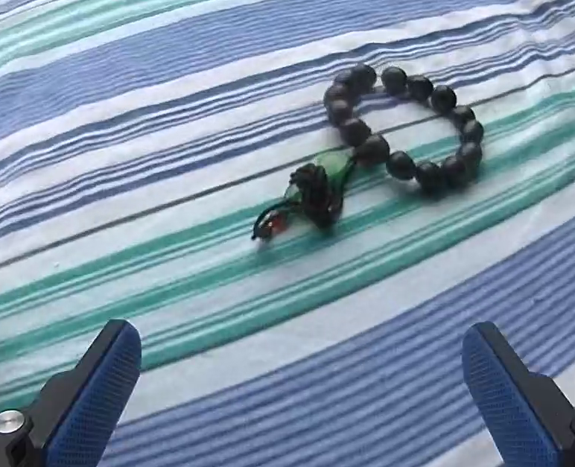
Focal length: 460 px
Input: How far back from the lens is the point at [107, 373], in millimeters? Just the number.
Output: 95
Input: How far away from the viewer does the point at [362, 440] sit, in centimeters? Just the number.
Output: 13.9
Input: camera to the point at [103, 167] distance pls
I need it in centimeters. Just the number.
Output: 19.2
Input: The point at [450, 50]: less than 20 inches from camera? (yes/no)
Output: yes
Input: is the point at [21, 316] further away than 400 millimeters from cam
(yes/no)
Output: no
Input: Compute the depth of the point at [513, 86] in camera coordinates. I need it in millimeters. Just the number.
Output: 226
